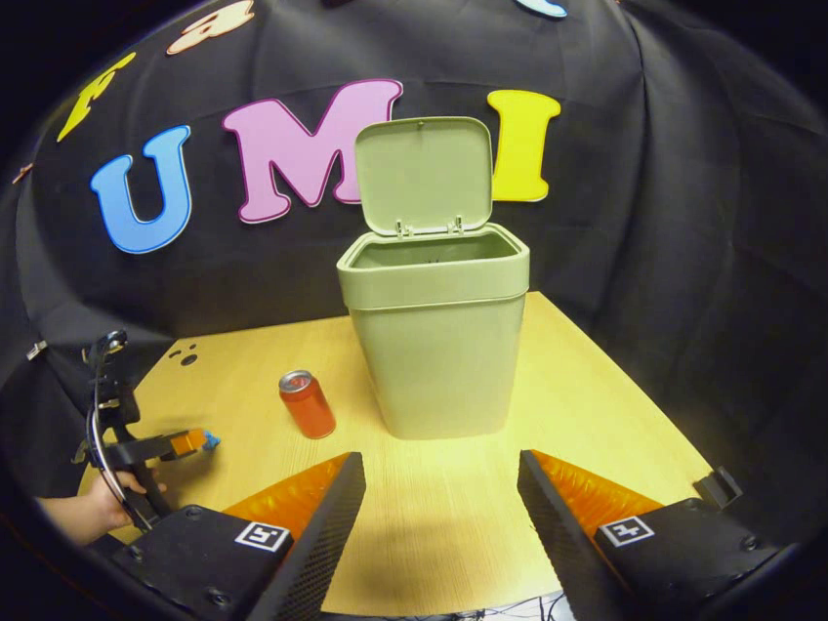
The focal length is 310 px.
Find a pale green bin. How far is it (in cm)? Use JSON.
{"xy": [433, 270], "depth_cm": 27.7}
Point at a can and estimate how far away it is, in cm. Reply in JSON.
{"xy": [303, 397], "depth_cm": 38.6}
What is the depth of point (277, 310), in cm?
71.3
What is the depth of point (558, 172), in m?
0.578
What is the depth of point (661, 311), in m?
0.649
